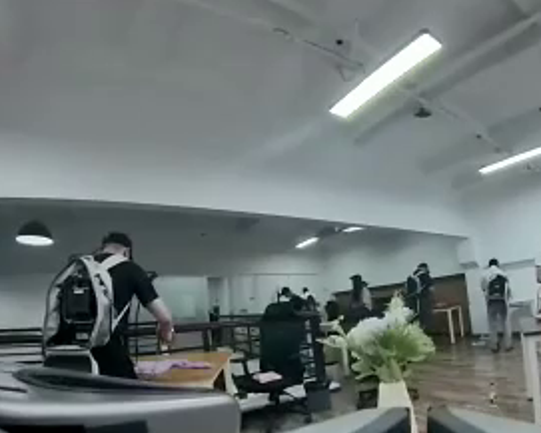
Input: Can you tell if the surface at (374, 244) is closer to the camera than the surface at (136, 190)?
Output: No.
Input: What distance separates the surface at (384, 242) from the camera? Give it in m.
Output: 5.7 meters.
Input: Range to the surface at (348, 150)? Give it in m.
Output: 4.3 meters.
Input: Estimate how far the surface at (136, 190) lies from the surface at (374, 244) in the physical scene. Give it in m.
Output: 4.3 meters.
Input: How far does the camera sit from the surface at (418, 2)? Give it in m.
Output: 2.3 meters.
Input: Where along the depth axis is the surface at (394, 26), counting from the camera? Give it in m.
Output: 2.6 meters.
